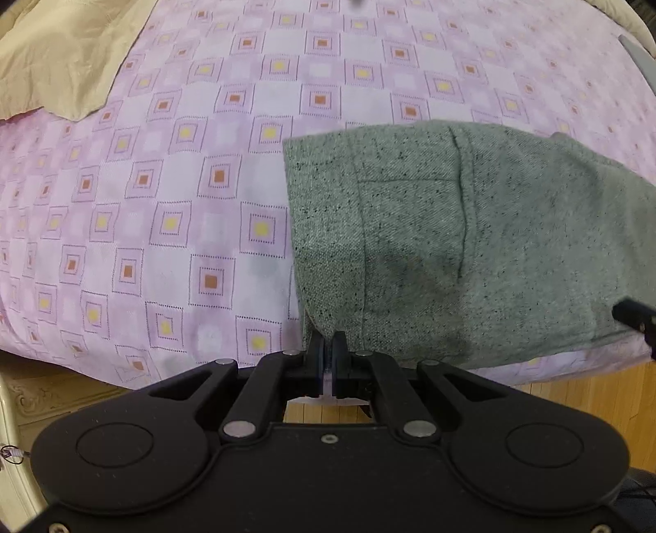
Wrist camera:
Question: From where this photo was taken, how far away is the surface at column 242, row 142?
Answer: Estimated at 206 mm.

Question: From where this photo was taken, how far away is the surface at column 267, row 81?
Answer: Estimated at 216 mm.

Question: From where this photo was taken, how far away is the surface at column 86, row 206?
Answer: Estimated at 198 mm.

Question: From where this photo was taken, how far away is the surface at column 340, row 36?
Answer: Estimated at 229 mm.

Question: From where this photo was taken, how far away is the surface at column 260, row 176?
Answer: Estimated at 203 mm.

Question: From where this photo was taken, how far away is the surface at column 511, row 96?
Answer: Estimated at 232 mm.

